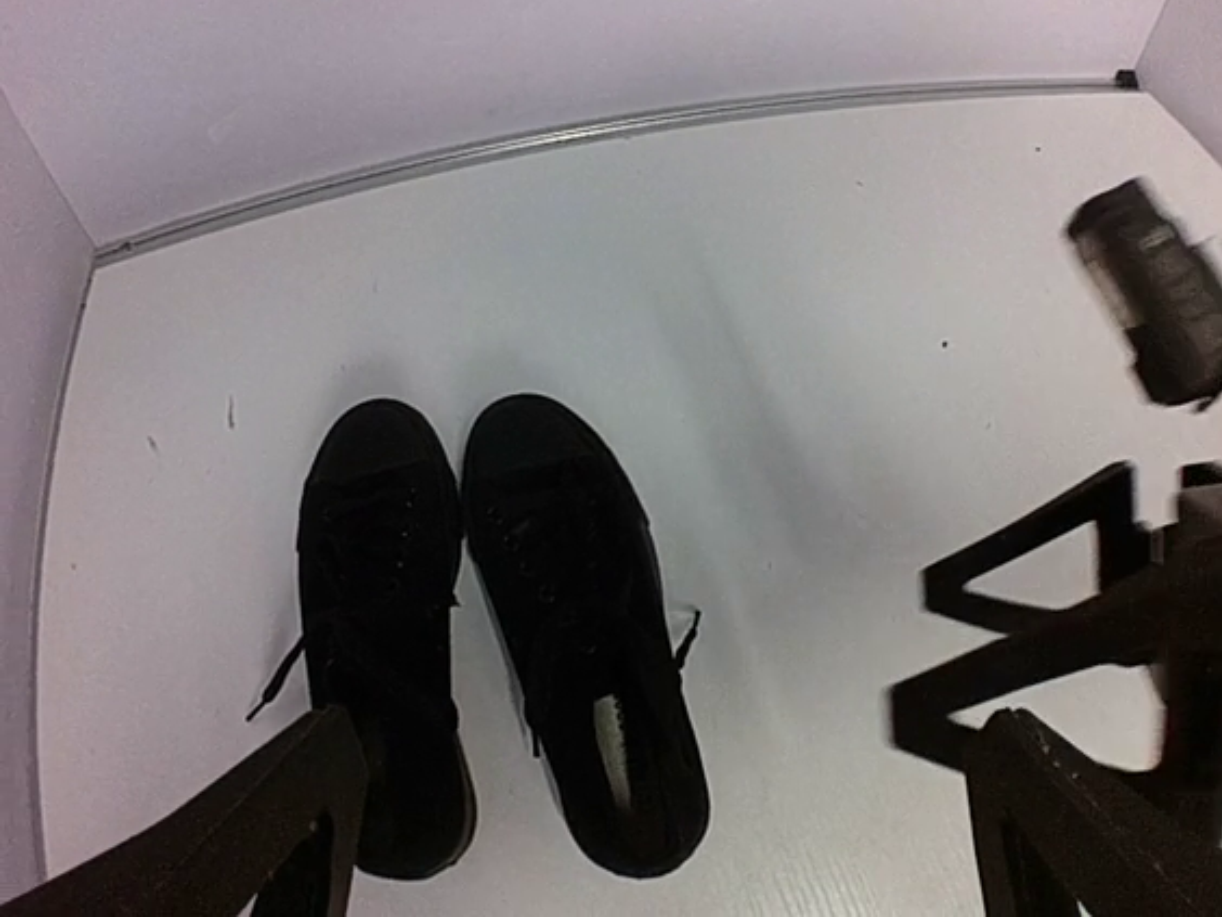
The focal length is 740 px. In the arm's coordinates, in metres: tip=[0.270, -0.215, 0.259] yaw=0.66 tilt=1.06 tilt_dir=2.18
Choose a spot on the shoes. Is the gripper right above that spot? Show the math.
Shoes: at (575, 614)
Spot straight below the gripper: (629, 812)
Error right in the image: about -0.028 m
Error up in the image: about 0.090 m
Image right, in the arm's axes = (cos(yaw), sin(yaw)) = (cos(0.66), sin(0.66)) = (0.790, 0.613)
Image up, in the arm's axes = (-sin(yaw), cos(yaw)) = (-0.613, 0.790)
Move = error right * image right + error up * image up = -0.028 * (0.790, 0.613) + 0.090 * (-0.613, 0.790) = (-0.077, 0.054) m
New position = tip + move = (0.270, -0.215) + (-0.077, 0.054) = (0.193, -0.161) m
Distance to move = sqrt((-0.077)^2 + 0.054^2) = 0.094 m
Lined up (within 0.02 m)? 0.094 >= 0.02, so no
